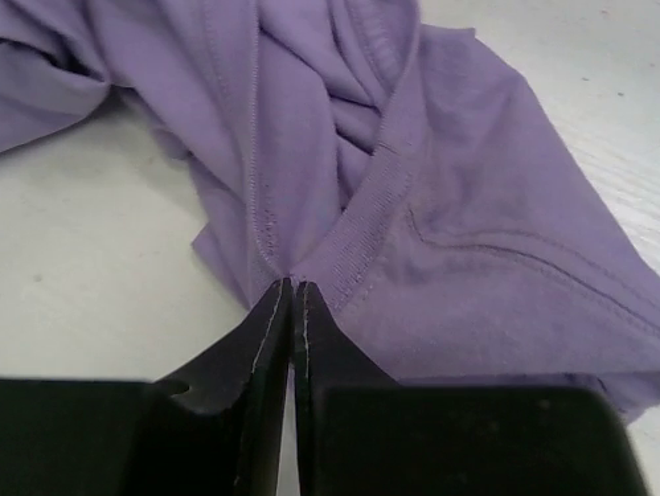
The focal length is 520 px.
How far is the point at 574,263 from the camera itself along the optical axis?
0.164m

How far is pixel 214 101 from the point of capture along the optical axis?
0.615 feet

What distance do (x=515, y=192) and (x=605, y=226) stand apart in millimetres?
31

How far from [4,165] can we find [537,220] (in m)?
0.217

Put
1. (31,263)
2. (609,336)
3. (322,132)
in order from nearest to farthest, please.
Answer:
(609,336) → (322,132) → (31,263)

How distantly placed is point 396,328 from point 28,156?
0.173m

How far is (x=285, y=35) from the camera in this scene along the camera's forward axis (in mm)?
188

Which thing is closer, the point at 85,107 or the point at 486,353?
the point at 486,353

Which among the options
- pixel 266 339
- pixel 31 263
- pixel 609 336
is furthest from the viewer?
pixel 31 263

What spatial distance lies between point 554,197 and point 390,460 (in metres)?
0.159

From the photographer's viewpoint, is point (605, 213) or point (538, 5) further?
point (538, 5)

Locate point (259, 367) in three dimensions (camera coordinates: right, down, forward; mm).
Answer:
(-12, 20, 87)

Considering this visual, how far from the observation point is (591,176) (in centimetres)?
19.3

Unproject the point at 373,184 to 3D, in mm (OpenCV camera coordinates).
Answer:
(15, -22, 181)

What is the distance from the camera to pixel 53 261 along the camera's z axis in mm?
207

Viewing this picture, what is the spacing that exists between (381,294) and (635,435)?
0.311ft

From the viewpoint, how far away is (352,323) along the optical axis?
0.172 metres

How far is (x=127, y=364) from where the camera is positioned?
0.194 m

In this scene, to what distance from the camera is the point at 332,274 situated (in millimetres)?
176

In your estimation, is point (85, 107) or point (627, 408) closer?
point (627, 408)

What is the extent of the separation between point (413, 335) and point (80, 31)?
156 mm

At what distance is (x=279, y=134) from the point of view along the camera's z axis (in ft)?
0.608

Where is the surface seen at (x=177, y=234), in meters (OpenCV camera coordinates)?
(-0.060, -0.005, 0.204)
